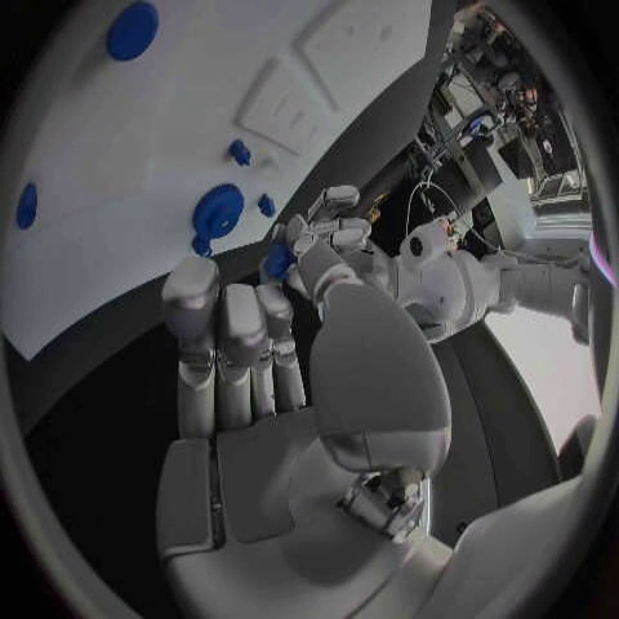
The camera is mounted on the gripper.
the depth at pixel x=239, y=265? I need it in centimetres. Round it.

37

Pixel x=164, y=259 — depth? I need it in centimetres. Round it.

16

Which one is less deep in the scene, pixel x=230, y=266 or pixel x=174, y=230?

pixel x=174, y=230

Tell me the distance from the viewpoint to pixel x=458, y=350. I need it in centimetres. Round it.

155

